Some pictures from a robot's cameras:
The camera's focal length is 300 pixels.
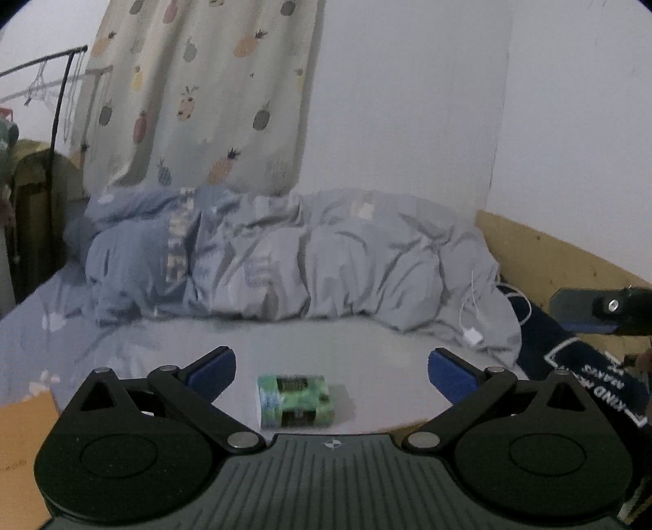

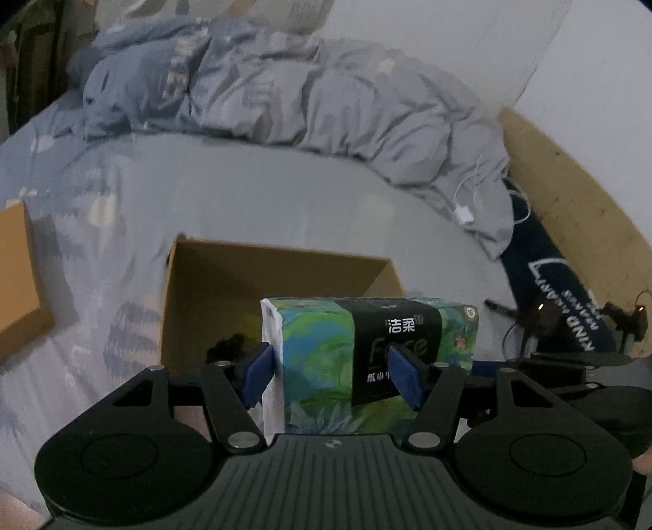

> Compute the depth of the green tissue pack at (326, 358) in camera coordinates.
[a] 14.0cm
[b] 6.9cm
[a]
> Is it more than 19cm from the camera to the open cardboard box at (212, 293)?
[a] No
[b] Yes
[b]
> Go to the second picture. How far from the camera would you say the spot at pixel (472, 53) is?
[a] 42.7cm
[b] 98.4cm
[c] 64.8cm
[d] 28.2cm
[b]
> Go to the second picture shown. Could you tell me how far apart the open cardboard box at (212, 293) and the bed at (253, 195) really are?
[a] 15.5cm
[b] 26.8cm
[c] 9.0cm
[b]
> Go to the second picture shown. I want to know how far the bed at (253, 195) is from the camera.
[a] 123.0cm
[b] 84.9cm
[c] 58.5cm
[c]
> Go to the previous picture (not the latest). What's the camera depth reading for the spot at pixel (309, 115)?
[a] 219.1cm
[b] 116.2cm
[b]
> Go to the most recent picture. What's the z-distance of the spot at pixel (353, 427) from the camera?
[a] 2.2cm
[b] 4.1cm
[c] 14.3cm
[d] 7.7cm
[c]
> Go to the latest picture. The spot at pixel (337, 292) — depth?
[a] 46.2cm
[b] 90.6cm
[a]
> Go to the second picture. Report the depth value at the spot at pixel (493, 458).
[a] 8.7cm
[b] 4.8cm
[b]
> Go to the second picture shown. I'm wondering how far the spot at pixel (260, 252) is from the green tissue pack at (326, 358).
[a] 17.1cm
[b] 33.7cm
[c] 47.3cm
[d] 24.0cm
[d]
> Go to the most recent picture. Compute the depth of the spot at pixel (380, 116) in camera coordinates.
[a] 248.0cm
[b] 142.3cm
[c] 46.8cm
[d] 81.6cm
[d]
